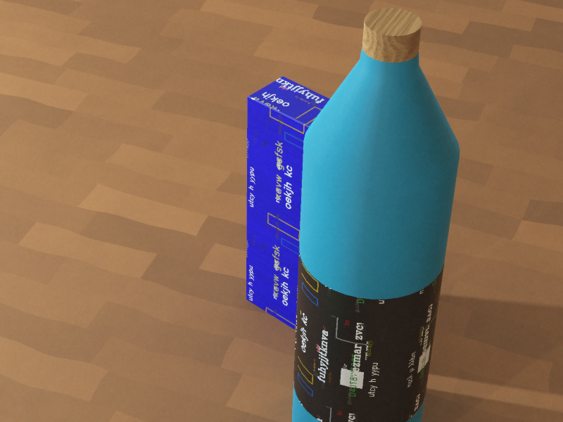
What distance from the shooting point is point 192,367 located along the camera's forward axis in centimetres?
83.8

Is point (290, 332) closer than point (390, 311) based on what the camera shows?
No

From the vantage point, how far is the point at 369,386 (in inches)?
28.14

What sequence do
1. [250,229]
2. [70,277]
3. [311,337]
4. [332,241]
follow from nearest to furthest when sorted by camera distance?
[332,241], [311,337], [250,229], [70,277]

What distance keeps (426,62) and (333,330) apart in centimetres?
54.9

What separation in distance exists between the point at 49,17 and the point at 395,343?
68.9cm

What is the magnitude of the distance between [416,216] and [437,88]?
0.526 meters

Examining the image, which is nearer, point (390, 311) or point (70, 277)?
point (390, 311)

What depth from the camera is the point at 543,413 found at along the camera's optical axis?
81.2 centimetres

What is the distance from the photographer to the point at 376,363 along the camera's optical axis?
0.702 m

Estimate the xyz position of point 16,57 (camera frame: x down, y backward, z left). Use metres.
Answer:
(-0.155, -1.172, 0.266)

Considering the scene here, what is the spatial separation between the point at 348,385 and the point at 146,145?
0.411 meters

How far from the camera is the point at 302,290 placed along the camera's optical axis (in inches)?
27.75

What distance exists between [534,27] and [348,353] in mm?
655

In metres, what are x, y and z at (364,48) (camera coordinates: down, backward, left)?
(-0.085, -0.614, -0.044)

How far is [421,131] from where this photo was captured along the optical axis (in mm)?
622

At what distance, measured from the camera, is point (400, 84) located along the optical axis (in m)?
0.613

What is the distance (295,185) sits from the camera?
0.791 meters

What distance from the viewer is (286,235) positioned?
824 mm

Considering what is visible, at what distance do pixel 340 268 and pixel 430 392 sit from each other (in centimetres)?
20.1

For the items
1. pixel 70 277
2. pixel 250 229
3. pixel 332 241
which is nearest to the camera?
pixel 332 241

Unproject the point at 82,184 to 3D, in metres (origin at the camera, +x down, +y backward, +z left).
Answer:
(-0.023, -1.007, 0.172)

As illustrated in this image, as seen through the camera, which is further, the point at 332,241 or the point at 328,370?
the point at 328,370
